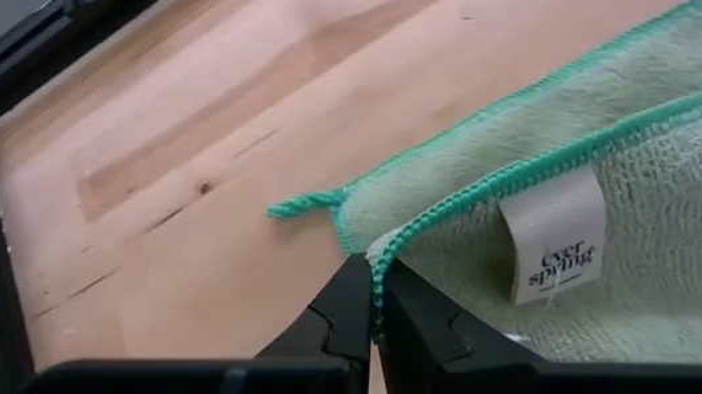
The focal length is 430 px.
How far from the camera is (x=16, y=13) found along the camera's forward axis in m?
0.238

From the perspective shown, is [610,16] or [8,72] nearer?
[610,16]

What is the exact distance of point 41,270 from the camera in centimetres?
21.0

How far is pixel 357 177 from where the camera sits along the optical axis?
178 mm

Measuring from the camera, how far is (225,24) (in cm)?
21.4

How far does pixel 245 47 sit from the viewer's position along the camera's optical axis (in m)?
0.208

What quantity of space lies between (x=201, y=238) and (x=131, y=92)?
0.302 ft

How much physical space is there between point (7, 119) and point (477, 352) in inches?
11.37

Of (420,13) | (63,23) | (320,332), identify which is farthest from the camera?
(63,23)

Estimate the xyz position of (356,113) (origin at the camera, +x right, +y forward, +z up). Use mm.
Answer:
(2, 185, 35)

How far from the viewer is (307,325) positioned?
67mm

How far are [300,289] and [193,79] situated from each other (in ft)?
0.387

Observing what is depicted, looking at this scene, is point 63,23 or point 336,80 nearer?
point 336,80

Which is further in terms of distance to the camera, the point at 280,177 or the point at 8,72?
the point at 8,72

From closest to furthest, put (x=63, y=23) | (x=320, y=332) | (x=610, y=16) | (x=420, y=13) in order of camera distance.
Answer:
(x=320, y=332)
(x=610, y=16)
(x=420, y=13)
(x=63, y=23)

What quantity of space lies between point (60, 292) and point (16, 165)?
8.1cm

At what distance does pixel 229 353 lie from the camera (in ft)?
0.576

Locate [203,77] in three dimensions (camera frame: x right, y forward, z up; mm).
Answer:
(-73, 210, 59)

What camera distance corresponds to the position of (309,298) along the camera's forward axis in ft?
0.565

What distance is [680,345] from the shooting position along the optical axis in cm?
13.5

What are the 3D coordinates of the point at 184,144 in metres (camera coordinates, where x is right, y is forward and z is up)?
(-0.080, 0.204, 0.025)

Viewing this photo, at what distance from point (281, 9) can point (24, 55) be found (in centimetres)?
14.3

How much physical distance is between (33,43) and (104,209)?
0.103 metres
